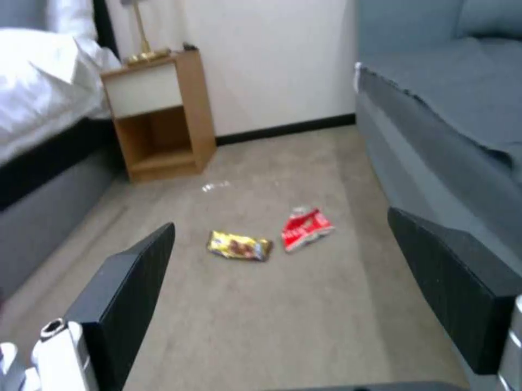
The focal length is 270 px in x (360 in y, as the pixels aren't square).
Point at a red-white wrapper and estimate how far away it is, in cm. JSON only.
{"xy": [306, 228], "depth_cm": 80.7}
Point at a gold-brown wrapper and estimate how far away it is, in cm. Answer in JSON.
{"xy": [240, 246], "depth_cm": 81.6}
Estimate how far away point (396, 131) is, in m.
0.651
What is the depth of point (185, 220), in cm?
103.3
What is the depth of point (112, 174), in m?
1.484
